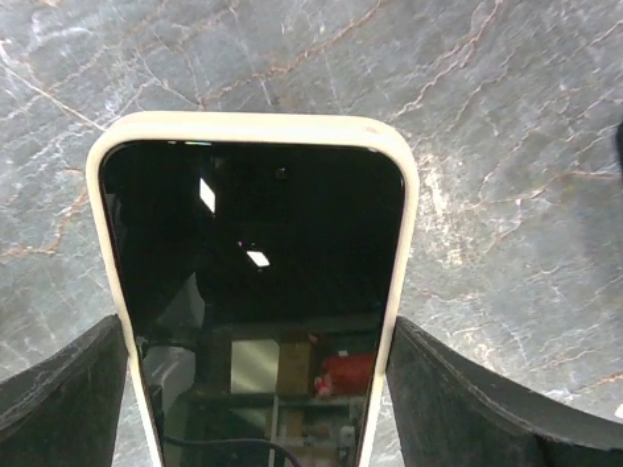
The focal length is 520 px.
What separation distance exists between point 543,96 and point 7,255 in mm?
222

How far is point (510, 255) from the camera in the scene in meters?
0.210

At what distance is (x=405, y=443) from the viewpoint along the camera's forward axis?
12.8 centimetres

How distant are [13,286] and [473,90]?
202 millimetres

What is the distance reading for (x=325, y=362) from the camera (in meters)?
0.142

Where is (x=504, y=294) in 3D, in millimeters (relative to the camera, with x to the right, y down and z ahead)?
(77, 25, 213)

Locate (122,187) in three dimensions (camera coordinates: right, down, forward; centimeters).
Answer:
(-4.3, -1.0, 11.5)

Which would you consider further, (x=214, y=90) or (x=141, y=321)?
(x=214, y=90)

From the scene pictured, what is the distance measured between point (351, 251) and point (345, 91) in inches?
3.72

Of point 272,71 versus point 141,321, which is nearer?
point 141,321

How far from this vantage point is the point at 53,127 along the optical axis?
199mm

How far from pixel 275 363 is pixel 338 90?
0.353 ft

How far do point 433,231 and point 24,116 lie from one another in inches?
6.63

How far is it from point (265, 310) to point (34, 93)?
13.8 cm

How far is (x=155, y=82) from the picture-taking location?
0.644ft

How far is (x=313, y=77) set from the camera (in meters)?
0.197

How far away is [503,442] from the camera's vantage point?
77mm

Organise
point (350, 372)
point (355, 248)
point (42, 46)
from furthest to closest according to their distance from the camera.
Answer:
point (42, 46) > point (350, 372) > point (355, 248)

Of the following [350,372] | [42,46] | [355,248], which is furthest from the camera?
[42,46]

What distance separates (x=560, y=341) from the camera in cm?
21.7

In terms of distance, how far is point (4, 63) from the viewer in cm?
19.4

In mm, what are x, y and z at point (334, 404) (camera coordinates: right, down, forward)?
(7, 50, 151)

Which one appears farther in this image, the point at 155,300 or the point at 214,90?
the point at 214,90
